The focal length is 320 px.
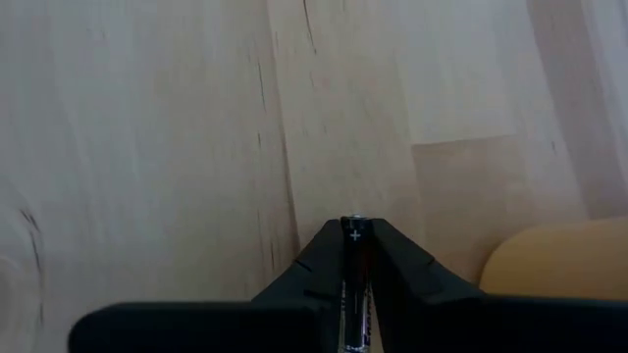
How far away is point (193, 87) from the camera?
0.10 metres

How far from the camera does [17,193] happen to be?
0.295 feet

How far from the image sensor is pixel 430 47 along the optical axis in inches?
4.48

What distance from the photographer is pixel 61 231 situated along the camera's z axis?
91 millimetres

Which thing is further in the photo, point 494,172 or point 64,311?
point 494,172

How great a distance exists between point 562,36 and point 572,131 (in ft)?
0.12

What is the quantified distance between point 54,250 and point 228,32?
0.08 m

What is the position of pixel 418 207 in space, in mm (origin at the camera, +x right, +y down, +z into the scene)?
(34, 10, 107)

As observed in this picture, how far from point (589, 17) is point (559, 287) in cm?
11.2

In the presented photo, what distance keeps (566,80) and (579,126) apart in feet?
0.06

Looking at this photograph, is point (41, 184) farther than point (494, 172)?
No

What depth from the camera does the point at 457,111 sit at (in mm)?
113

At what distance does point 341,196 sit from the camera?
0.10 meters

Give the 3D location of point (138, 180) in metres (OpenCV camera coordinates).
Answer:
(-0.053, 0.001, 0.095)

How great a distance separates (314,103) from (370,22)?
0.119 feet

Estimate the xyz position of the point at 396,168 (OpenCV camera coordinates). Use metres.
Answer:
(0.027, -0.004, 0.107)

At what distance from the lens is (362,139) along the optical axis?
107 mm

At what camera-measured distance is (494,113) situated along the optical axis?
0.12 meters

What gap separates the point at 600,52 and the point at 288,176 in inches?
5.17

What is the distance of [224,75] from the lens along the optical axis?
0.10 meters

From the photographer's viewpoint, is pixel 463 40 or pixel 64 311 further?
pixel 463 40
